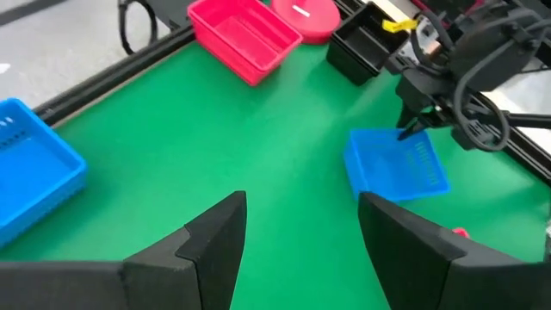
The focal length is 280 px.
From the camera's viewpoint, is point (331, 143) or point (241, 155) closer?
point (241, 155)

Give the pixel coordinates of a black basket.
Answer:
(357, 46)

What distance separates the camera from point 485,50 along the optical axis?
0.923 feet

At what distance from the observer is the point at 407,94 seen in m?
0.358

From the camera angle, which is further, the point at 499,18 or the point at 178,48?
the point at 178,48

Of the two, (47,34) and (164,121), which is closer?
(164,121)

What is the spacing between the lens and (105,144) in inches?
14.30

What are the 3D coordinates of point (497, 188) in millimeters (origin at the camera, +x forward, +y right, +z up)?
(538, 428, -60)

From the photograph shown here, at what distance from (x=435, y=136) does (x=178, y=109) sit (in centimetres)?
47.7

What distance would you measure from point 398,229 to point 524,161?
700mm

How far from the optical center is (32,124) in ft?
1.013

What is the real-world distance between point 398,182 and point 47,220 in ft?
1.613

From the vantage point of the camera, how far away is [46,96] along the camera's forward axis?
1.171 metres

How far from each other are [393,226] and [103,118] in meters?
0.407

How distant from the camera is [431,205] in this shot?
475 mm

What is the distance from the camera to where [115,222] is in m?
0.330

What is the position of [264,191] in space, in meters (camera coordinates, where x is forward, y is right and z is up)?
(0.400, -0.019, -0.049)

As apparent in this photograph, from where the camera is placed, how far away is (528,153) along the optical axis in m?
0.595
